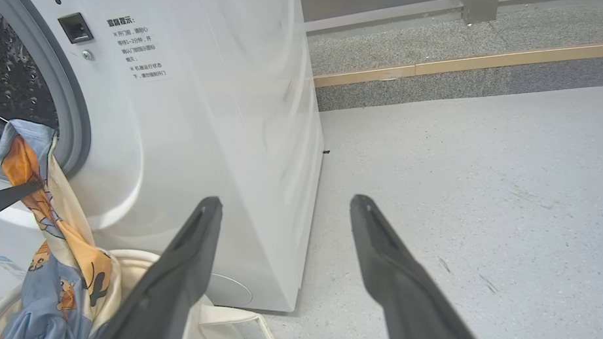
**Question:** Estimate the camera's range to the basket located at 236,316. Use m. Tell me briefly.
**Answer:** Approximately 0.361 m.

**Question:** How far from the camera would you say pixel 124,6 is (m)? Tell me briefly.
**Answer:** Roughly 0.212 m from the viewpoint.

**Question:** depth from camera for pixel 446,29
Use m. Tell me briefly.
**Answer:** It's 0.963 m away.

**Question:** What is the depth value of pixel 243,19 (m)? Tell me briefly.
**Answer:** Depth: 0.332 m.

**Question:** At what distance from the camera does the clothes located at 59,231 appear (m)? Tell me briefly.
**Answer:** The camera is 0.379 m from the clothes located at 59,231.

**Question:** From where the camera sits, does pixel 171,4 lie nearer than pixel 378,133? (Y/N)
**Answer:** Y

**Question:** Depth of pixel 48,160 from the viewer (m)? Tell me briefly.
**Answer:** Pixel 48,160 sits about 0.356 m away.

